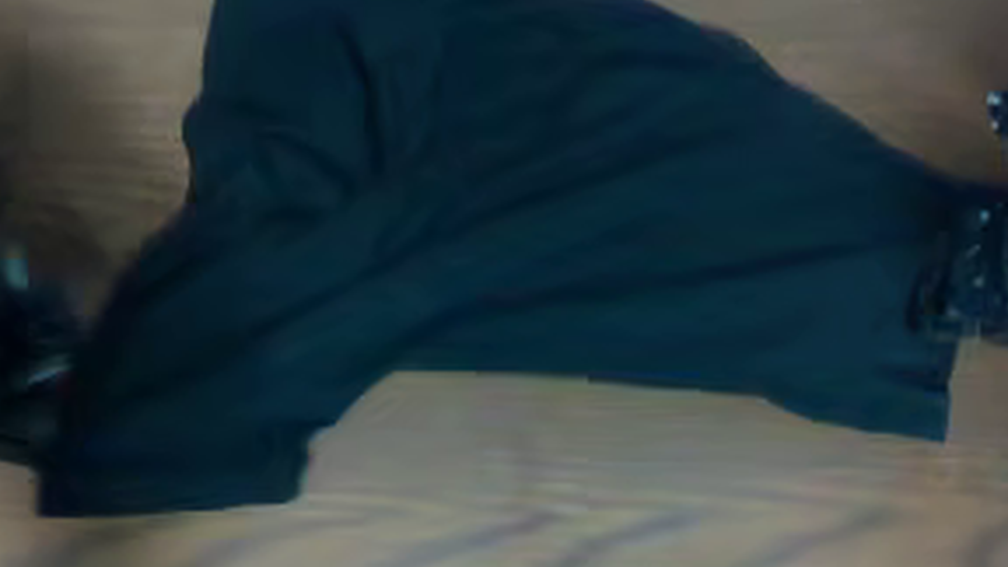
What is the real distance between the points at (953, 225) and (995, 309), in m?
0.042
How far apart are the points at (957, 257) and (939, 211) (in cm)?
3.6
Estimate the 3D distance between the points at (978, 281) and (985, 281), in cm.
0.3
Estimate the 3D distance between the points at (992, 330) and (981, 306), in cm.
2.3
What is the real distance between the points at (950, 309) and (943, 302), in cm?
0.5
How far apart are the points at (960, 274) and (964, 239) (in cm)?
1.7
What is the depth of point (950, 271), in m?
0.714
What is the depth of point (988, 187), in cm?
72.8
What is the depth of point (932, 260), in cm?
74.0
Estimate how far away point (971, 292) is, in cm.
71.3
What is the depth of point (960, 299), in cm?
71.2
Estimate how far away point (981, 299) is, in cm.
71.3
